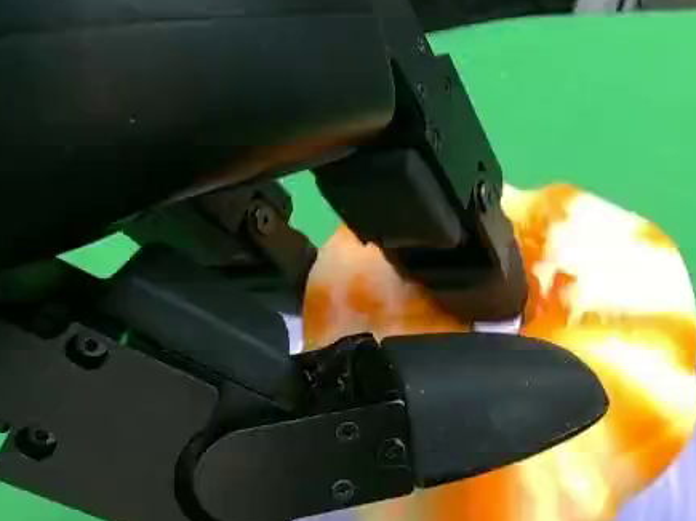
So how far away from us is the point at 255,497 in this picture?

8.9 cm

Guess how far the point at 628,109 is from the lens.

41.3 cm

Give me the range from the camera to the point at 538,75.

44.0 cm

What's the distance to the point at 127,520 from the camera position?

8.6 cm

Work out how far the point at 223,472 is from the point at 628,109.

40.6 cm

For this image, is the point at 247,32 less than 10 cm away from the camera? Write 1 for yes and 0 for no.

1

